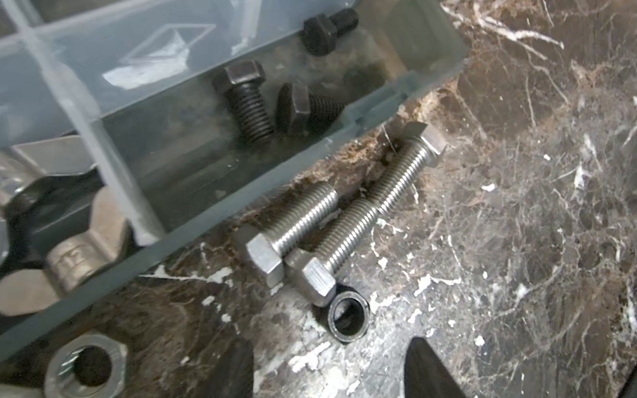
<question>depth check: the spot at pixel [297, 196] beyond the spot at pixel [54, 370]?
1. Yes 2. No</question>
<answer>1</answer>
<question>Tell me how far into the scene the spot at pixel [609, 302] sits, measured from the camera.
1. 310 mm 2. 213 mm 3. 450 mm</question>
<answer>2</answer>
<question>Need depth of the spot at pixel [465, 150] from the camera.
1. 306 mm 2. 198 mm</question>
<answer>2</answer>
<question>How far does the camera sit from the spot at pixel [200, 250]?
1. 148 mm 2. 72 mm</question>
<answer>1</answer>
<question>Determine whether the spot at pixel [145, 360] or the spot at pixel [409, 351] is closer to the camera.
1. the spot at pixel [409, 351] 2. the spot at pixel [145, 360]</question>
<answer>1</answer>
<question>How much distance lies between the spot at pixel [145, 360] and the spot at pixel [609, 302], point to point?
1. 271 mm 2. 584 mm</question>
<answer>1</answer>
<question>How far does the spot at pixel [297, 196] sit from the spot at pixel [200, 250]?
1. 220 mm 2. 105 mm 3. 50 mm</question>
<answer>3</answer>
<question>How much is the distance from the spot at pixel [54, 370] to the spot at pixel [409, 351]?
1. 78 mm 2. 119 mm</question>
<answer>2</answer>
